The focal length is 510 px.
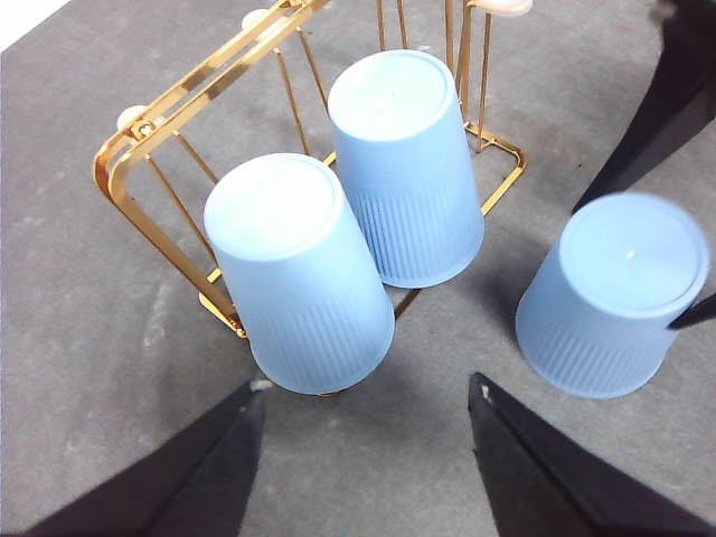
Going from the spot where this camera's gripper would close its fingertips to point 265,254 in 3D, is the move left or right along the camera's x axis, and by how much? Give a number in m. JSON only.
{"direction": "left", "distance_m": 0.039}

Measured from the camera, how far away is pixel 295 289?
20.3cm

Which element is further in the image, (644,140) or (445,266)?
(445,266)

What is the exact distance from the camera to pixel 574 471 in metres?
0.079

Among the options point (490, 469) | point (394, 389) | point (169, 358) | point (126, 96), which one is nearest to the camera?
point (490, 469)

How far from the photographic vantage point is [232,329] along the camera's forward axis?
0.346m

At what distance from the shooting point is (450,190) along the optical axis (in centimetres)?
24.3

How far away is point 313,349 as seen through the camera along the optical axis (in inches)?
9.02

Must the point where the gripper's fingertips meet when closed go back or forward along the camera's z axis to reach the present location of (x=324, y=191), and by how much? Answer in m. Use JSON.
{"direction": "forward", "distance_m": 0.081}

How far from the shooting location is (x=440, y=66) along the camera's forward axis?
0.227m

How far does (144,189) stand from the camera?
0.418 meters

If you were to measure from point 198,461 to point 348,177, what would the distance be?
174 mm

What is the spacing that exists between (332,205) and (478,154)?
0.718 ft

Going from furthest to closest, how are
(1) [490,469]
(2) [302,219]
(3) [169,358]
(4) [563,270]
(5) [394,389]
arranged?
1. (3) [169,358]
2. (5) [394,389]
3. (4) [563,270]
4. (2) [302,219]
5. (1) [490,469]

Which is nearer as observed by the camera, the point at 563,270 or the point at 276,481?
the point at 563,270

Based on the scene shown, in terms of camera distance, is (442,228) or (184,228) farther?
(184,228)

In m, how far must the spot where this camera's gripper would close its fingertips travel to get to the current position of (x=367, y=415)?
0.193

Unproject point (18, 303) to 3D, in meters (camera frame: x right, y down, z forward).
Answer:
(-0.260, 0.026, 0.382)

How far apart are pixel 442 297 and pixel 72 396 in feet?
0.836

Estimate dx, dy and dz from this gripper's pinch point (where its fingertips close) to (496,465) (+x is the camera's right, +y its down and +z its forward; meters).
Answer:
(0.025, 0.009, -0.022)

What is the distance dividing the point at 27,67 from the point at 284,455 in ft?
1.588

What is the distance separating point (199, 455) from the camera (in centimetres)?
8.7

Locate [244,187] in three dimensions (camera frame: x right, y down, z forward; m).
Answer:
(-0.051, -0.034, 0.211)

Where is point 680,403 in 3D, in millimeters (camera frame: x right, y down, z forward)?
(175, 75, 285)

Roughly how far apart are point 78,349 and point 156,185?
0.469 feet

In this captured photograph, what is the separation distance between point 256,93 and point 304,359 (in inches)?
11.98

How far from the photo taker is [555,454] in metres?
0.084
